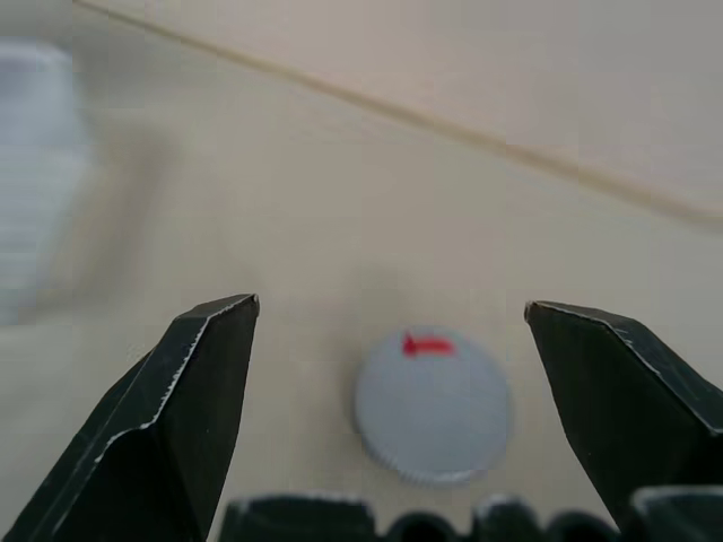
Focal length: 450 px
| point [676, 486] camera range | 60 millimetres |
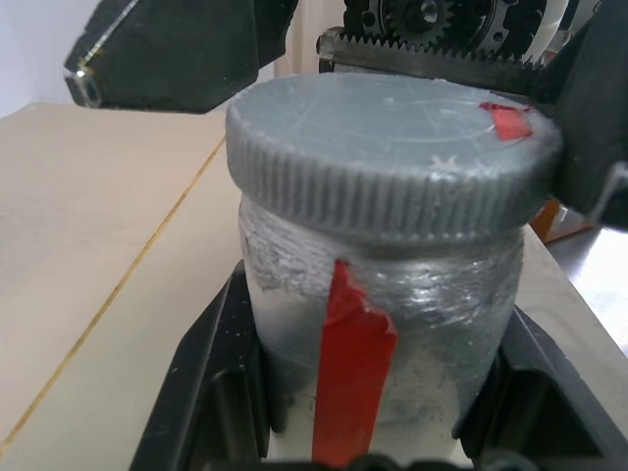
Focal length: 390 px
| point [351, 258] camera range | 52 millimetres |
